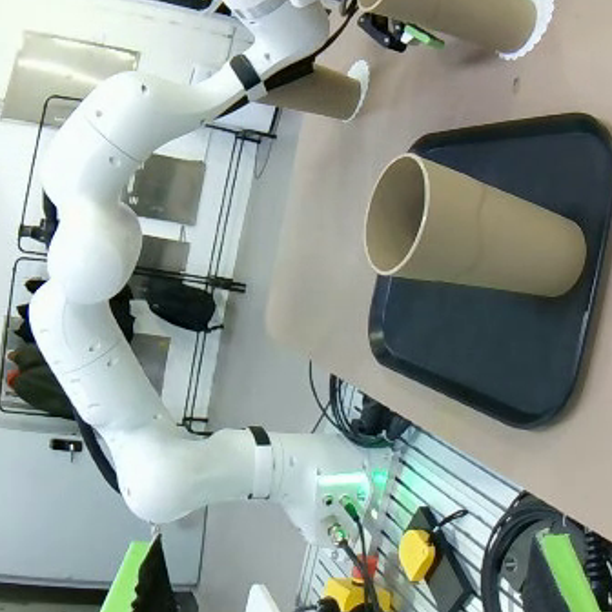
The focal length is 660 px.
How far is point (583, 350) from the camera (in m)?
0.470
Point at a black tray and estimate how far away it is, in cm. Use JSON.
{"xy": [503, 352], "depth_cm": 57.0}
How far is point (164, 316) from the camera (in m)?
4.043
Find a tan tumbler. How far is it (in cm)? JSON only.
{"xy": [439, 224], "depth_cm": 41.4}
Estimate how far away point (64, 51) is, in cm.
368.9
